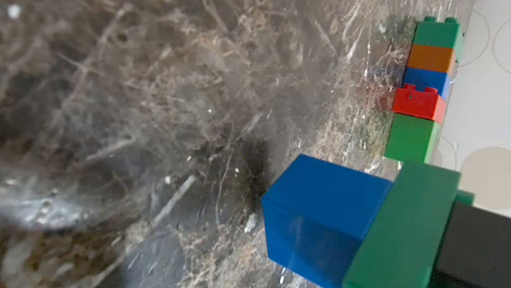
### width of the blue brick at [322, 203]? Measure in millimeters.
36 mm

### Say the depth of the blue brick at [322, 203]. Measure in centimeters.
12.6 cm

